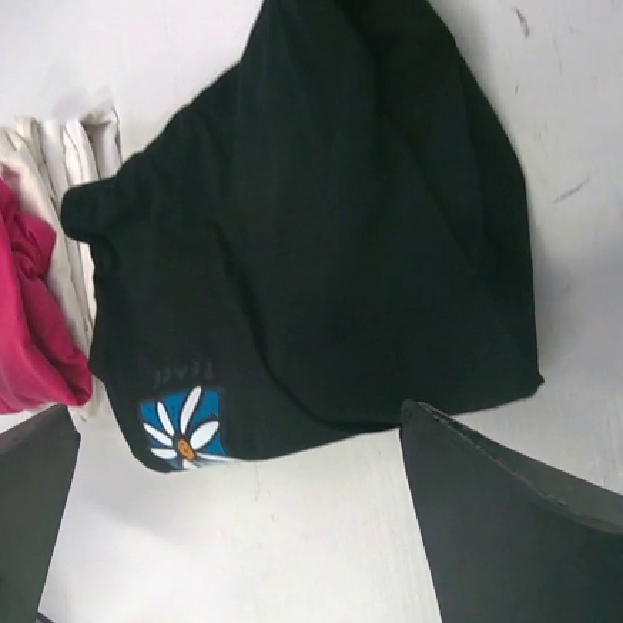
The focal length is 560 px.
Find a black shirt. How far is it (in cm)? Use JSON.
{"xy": [315, 228], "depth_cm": 23.1}
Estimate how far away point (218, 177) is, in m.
0.318
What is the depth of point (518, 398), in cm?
20.3
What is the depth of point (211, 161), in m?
0.319
